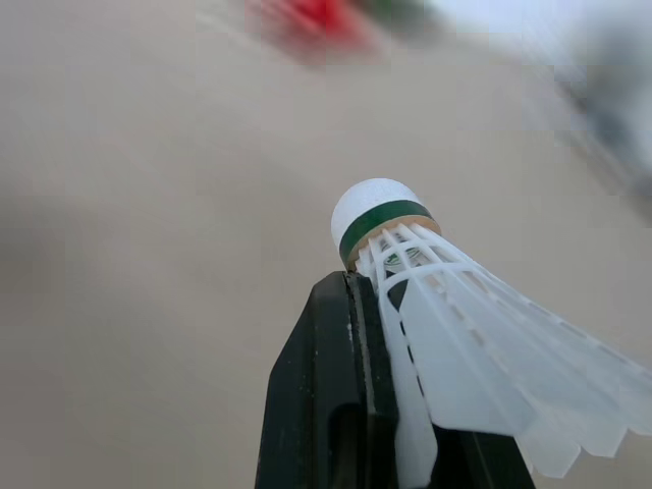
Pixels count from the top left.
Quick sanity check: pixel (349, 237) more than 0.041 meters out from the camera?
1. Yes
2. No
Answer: 1
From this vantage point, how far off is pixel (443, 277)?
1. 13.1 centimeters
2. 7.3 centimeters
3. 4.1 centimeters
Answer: 2
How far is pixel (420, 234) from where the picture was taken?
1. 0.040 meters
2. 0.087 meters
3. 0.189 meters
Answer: 2
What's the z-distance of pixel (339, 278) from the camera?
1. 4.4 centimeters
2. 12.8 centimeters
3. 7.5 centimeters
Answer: 3
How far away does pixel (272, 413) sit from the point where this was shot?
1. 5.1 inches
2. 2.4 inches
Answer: 2
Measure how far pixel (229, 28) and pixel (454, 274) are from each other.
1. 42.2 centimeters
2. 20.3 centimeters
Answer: 1
